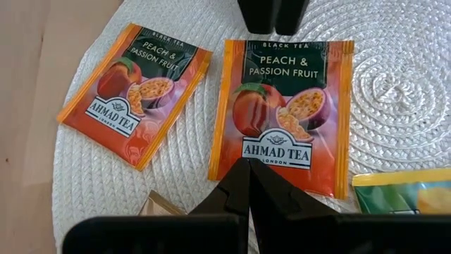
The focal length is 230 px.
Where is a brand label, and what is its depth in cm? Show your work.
Location: (277, 156)
Edges: (243, 142), (312, 151)
Size in the image = √((312 - 243)² + (151 - 142)²) = 70 px
Physical size ≈ 3.0 cm
Distance from the camera = focal length × physical size / size in the image = 230 × 3.0 / 70 = 9.9 cm
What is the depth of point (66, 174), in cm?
11.5
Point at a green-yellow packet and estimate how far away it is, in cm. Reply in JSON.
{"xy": [409, 194], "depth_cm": 9.4}
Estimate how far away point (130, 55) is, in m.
0.134
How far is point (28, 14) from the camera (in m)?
0.161
